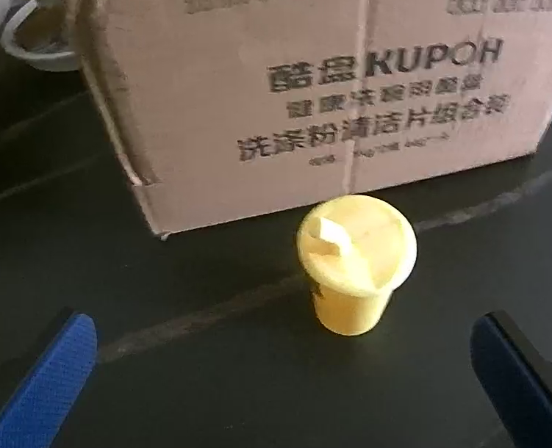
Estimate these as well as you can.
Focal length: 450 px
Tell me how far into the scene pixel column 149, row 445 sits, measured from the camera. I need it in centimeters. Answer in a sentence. It's roughly 17.1 cm from the lens.
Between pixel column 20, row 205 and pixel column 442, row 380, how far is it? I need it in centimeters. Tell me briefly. Looks like 25.7 cm.
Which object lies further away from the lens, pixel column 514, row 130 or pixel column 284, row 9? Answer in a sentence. I think pixel column 514, row 130.
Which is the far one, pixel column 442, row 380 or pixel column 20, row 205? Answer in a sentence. Pixel column 20, row 205 is the farther one.
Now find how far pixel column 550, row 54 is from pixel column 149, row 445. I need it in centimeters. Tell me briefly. Approximately 25.4 cm.
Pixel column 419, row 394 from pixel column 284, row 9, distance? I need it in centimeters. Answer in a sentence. They're about 16.0 cm apart.
